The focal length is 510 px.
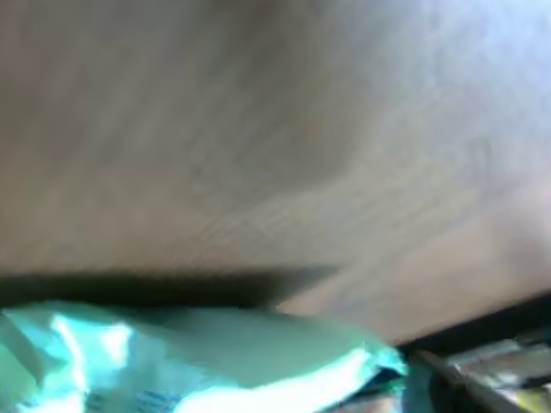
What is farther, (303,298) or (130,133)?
(303,298)

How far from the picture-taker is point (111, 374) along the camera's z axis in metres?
0.109

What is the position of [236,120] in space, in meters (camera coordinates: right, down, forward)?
(-0.006, -0.013, 0.075)

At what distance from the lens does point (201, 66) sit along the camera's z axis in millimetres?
63

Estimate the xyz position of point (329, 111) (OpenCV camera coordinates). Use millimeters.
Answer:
(8, -14, 80)

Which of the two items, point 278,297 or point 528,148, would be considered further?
point 278,297

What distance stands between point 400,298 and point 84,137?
0.179 metres

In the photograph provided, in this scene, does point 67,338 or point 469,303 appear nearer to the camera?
point 67,338

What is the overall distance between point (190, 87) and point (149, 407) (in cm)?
7.7

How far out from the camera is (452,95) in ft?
0.287

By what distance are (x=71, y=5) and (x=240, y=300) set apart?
0.124 metres

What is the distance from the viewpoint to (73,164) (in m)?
0.072

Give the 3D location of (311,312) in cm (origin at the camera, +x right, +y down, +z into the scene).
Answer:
(1.3, 4.2, 20.5)

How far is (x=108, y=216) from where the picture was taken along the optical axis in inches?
3.49

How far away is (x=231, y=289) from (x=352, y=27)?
9.7 centimetres

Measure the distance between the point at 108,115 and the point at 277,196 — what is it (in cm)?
4.4

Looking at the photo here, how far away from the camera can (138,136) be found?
0.071 meters

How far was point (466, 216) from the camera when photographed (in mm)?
146

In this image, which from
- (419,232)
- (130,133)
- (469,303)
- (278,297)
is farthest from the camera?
(469,303)

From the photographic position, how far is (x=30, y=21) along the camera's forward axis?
0.049 metres

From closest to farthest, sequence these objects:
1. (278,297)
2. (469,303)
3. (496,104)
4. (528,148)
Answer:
(496,104)
(528,148)
(278,297)
(469,303)

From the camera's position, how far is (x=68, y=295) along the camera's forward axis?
0.117 metres

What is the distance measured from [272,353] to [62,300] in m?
0.053
